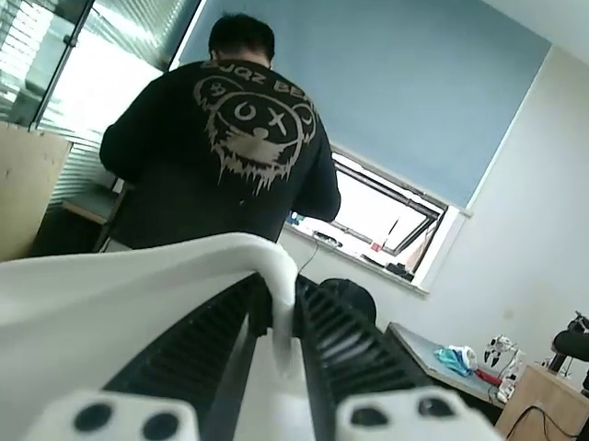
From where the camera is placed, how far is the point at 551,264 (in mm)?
2666

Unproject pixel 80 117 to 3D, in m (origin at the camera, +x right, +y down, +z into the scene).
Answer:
(-0.903, -0.420, 1.685)

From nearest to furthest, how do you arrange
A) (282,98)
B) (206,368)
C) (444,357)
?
1. (206,368)
2. (282,98)
3. (444,357)

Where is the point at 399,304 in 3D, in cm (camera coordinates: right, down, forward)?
(60.8, 53.0, 262.7)

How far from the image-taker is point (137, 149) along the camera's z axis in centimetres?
99.6

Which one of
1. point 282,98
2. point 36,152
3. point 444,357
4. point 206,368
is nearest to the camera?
point 206,368

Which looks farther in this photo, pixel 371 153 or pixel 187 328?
pixel 371 153

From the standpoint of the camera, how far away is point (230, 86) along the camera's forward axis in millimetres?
987

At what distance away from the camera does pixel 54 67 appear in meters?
1.439

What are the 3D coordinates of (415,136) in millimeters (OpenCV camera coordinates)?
(663, -502, 2466)

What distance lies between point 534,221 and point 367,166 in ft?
3.697

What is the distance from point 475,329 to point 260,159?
7.382 ft

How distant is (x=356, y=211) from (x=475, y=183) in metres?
0.739

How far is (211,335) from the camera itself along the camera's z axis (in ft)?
0.332

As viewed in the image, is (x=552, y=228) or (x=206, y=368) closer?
(x=206, y=368)

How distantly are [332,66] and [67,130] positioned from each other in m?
1.415

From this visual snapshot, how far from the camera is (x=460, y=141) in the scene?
8.183 ft

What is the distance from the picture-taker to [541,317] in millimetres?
2699

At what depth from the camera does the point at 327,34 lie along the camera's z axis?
7.698ft

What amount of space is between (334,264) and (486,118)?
1.262 meters

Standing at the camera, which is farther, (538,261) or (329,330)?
(538,261)

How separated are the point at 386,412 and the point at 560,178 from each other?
2.998 metres

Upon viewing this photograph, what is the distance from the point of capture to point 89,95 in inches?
65.70
